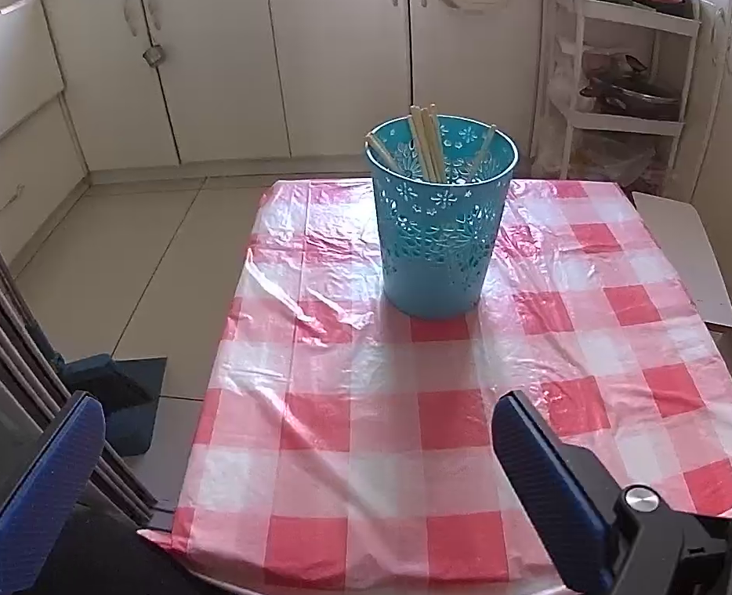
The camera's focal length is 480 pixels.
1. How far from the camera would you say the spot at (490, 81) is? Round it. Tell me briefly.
Somewhere near 123 centimetres.
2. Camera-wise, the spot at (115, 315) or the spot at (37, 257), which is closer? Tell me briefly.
The spot at (115, 315) is closer.
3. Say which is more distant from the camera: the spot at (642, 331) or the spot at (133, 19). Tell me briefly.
The more distant is the spot at (133, 19).
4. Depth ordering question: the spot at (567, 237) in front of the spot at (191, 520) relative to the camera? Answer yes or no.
No
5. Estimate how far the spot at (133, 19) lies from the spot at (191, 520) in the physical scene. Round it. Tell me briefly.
Roughly 134 centimetres in a straight line.
